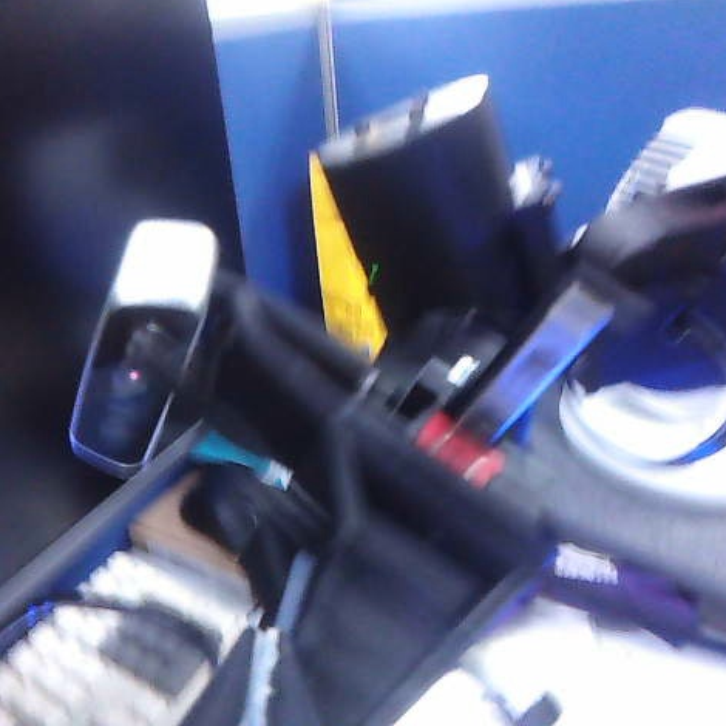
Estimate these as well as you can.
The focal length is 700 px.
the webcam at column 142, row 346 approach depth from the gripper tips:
0.095 m
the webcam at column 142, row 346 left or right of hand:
left
